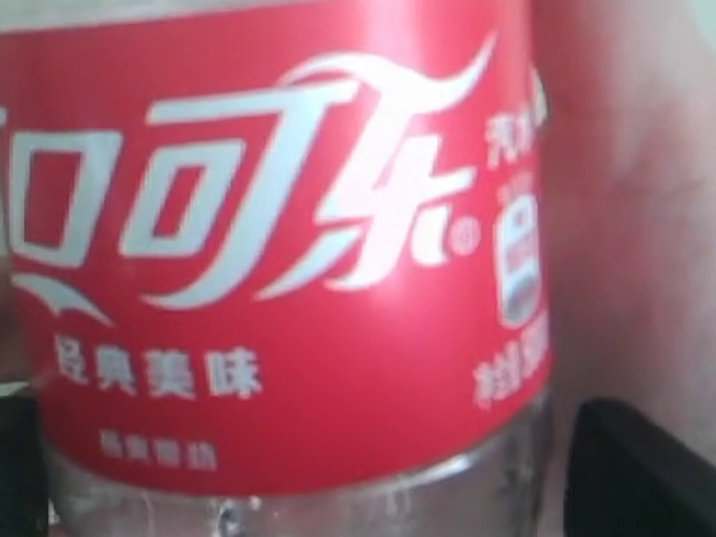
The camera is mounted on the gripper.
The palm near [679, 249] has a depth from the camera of 11.5 cm.
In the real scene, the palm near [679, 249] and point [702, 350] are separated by 1.3 cm, point to point.
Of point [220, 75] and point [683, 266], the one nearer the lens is point [220, 75].
